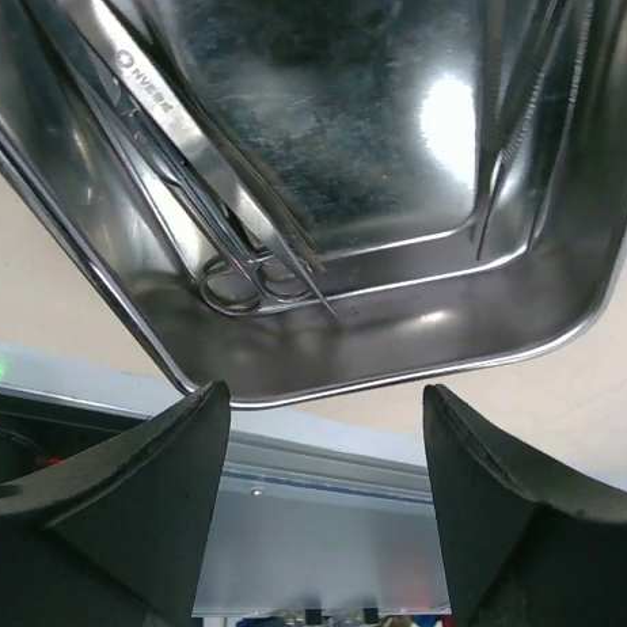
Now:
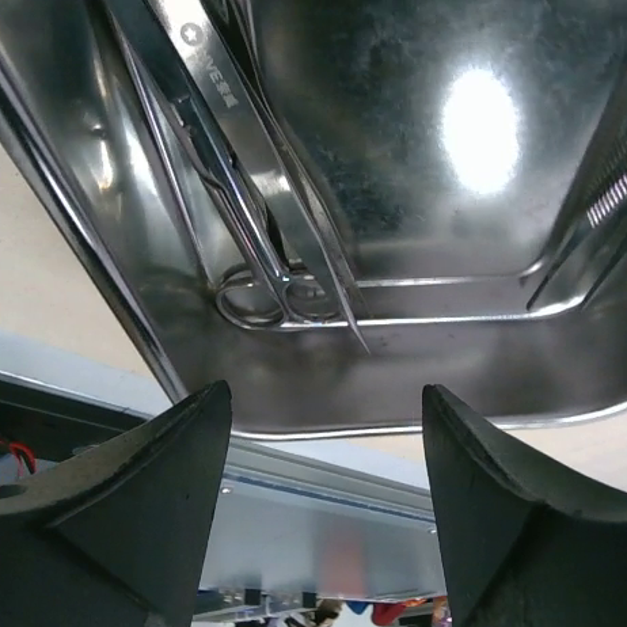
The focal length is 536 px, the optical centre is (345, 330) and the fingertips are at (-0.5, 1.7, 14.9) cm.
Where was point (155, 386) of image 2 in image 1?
[168, 386]
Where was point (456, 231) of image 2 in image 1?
[393, 195]
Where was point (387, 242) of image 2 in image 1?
[334, 215]
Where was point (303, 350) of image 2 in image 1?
[285, 330]
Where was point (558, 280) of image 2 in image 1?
[498, 228]
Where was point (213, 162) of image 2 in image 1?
[168, 165]
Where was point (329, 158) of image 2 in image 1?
[261, 144]
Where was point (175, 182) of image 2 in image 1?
[143, 188]
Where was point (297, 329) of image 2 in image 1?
[276, 311]
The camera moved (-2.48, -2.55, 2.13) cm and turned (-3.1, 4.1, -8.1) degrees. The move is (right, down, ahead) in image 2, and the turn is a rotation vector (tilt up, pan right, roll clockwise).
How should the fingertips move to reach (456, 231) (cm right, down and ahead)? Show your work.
Same point in image 1: (393, 195)
Lens distortion: small
With the camera's turn undone = (393, 195) rotated by (3.1, -4.1, 8.1) degrees = (376, 170)
Shift in x = 376 - 456 = -80 px
Pixels from centre = 376 - 345 = 31 px
Depth = (focal length × move right - pixels from centre × move ahead) / shift = (536 × (-2.48) - 31 × 2.13) / (-80) = (-1329.28 - 66.03) / (-80) = -1395.31 / (-80) = 17.4 cm
Right of the camera = (x - centre x) × depth / focal length = (456 - 345) × 17.4 / 536 = 3.6 cm
Down from the camera = (y - centre y) × depth / focal length = (231 - 330) × 17.4 / 536 = -3.2 cm
From the fingertips = (right, down, depth) - fingertips = (3.6, -3.2, 17.4) - (-0.5, 1.7, 14.9) = (4.1, -4.9, 2.5) cm
If I closed now, would that point be between the fingertips? no
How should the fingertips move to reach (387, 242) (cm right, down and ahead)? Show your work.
Same point in image 1: (334, 215)
Lens distortion: small
With the camera's turn undone = (334, 215) rotated by (3.1, -4.1, 8.1) degrees = (314, 181)
Shift in x = 314 - 387 = -73 px
Pixels from centre = 314 - 345 = -31 px
Depth = (focal length × move right - pixels from centre × move ahead) / shift = (536 × (-2.48) - (-31) × 2.13) / (-73) = (-1329.28 - (-66.03)) / (-73) = -1263.25 / (-73) = 17.3 cm
Right of the camera = (x - centre x) × depth / focal length = (387 - 345) × 17.3 / 536 = 1.4 cm
Down from the camera = (y - centre y) × depth / focal length = (242 - 330) × 17.3 / 536 = -2.8 cm
From the fingertips = (right, down, depth) - fingertips = (1.4, -2.8, 17.3) - (-0.5, 1.7, 14.9) = (1.9, -4.5, 2.4) cm
If I closed now, would that point be between the fingertips? no
